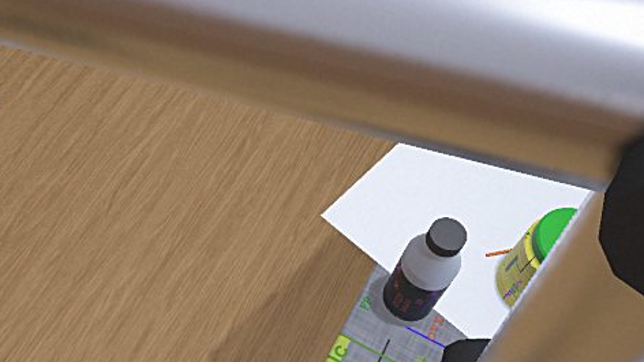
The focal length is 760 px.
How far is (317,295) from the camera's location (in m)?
1.514

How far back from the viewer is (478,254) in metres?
0.790

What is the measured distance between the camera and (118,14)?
24.5cm

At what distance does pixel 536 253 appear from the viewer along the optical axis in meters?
0.695

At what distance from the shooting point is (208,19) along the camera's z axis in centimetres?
24.0

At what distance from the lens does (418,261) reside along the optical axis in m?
0.648

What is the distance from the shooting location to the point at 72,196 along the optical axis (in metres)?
1.547
